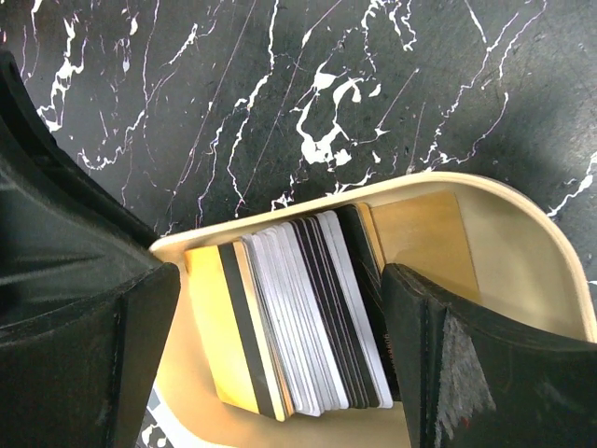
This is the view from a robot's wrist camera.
[INFO] measured depth of the tan tray at (532, 280): 12.6 centimetres
[INFO] the tan tray at (532, 280) lateral side: Right
